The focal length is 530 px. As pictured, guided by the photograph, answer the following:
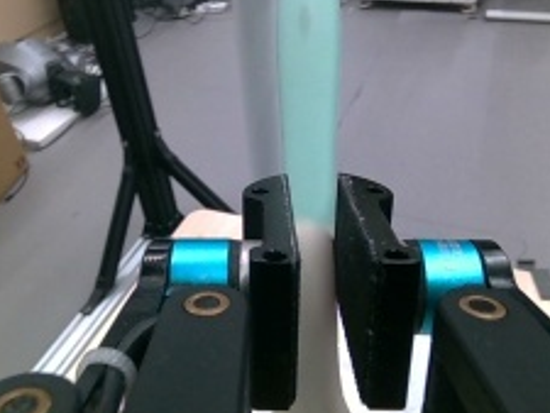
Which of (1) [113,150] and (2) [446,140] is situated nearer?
(2) [446,140]

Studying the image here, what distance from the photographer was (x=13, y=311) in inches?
56.14

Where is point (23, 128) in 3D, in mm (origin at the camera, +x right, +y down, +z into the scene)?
(-1045, -324, 2162)

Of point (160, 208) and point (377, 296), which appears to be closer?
point (377, 296)

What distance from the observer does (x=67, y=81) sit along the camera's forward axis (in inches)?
86.85

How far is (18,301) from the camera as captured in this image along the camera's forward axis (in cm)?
145.2

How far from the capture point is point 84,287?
1475 millimetres

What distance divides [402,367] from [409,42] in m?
2.621

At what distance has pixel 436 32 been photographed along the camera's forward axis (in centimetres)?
255.8

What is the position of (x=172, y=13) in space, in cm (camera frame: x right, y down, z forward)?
(-62.9, -117.9, 319.6)

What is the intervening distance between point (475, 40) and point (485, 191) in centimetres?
115.5

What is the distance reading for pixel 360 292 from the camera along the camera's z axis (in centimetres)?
8.5

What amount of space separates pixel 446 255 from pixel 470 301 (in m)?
0.012

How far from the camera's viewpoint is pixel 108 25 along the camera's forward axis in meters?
1.175

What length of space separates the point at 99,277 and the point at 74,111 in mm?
1139

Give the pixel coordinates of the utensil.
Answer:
(306, 62)

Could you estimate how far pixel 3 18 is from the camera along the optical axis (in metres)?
2.672

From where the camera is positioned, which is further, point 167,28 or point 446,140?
point 167,28

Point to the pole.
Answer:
[255,50]
